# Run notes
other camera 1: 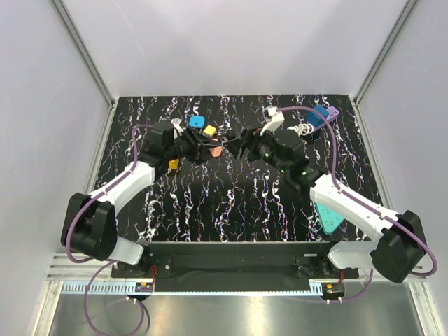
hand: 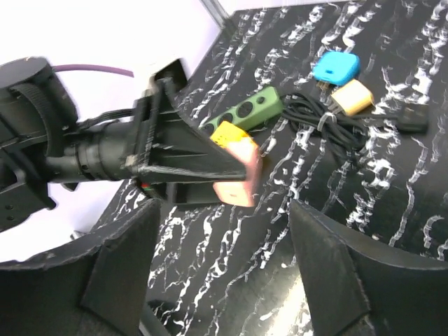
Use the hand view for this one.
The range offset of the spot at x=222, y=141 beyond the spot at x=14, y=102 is 27.0 cm.
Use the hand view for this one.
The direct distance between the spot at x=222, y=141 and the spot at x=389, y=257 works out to 41.6 cm.
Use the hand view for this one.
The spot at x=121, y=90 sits 68.2 cm from the camera.
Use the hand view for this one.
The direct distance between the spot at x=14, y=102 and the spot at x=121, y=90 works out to 50.9 cm.
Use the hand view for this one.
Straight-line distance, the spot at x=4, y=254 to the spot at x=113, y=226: 73.8 cm.
